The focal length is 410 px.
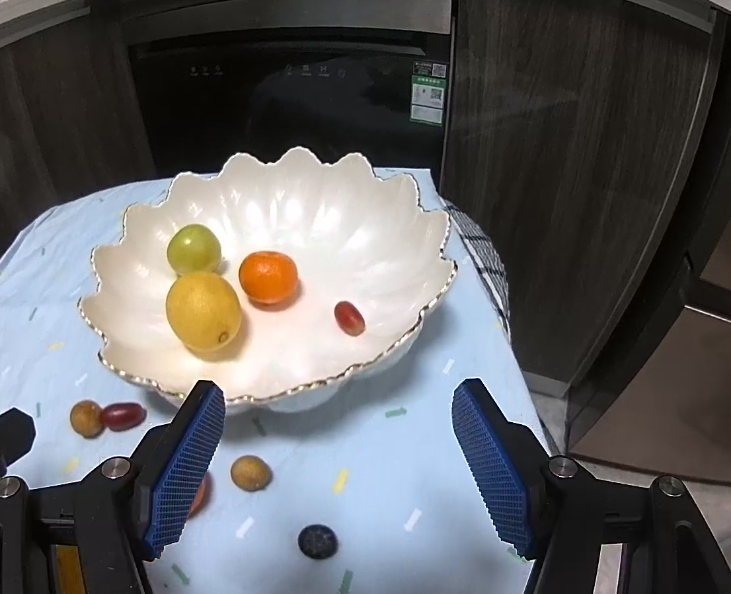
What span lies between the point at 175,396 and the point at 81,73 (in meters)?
0.70

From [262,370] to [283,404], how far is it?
8.1cm

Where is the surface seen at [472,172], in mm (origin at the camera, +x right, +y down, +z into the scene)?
(147, -166, 521)

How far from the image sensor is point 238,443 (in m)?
0.24

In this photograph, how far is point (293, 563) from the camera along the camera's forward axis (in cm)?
19.0

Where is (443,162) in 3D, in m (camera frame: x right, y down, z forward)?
(0.107, -0.180, 0.527)

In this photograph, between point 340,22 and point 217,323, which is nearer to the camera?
point 217,323

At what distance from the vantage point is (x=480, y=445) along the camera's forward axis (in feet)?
0.32

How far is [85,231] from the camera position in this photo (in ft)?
1.33

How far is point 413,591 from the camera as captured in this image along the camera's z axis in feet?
0.59

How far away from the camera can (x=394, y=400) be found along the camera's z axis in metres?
0.27

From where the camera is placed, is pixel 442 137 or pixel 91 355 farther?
pixel 442 137

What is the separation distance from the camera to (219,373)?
0.27 m

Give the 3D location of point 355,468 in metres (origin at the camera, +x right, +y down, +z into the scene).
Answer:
(-0.005, 0.104, 0.234)

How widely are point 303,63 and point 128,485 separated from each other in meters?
0.56

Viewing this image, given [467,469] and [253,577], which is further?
[467,469]

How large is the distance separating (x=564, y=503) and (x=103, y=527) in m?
0.09

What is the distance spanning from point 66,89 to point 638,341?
102.4cm

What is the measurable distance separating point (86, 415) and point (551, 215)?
1.865 feet

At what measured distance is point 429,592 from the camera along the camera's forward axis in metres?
0.18

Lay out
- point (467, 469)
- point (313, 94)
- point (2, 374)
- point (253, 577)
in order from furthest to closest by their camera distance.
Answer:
point (313, 94)
point (2, 374)
point (467, 469)
point (253, 577)

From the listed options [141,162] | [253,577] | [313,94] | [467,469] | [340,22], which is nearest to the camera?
[253,577]

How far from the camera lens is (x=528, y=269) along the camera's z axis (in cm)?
59.1
